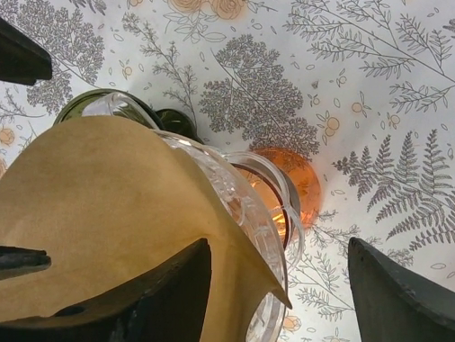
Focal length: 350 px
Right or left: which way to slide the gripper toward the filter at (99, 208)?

Hmm, left.

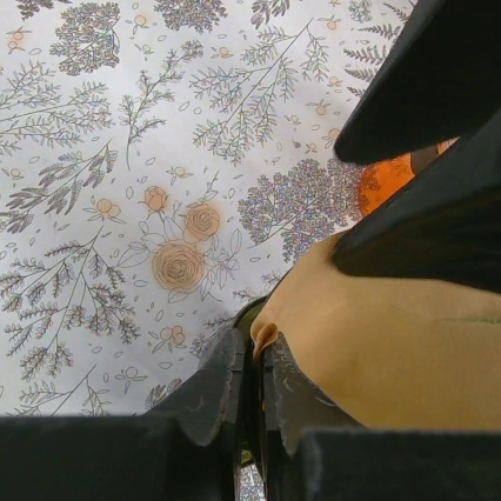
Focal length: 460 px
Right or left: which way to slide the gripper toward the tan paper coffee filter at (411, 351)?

Hmm, right.

